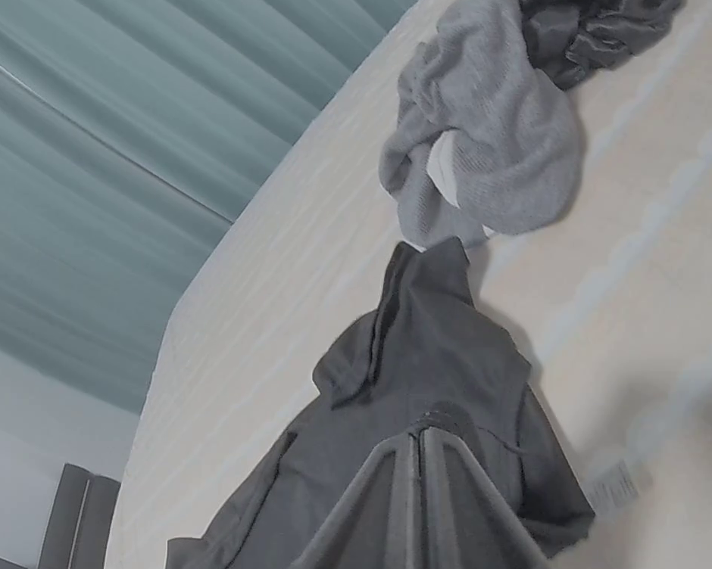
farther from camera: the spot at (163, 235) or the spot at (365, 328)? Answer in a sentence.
Of the two, the spot at (163, 235) and the spot at (365, 328), the farther is the spot at (163, 235).
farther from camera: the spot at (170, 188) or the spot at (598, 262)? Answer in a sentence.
Of the two, the spot at (170, 188) and the spot at (598, 262), the farther is the spot at (170, 188).
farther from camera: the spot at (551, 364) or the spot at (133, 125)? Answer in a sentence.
Of the two, the spot at (551, 364) and the spot at (133, 125), the farther is the spot at (133, 125).
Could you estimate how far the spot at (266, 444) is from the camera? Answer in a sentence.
The camera depth at the spot at (266, 444) is 0.418 m.
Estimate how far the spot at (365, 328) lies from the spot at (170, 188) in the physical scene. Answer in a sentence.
Going straight from the spot at (170, 188) to the spot at (365, 328) covers 1.501 m.
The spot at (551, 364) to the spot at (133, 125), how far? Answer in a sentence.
In the real scene, the spot at (551, 364) and the spot at (133, 125) are separated by 1.636 m, point to point.
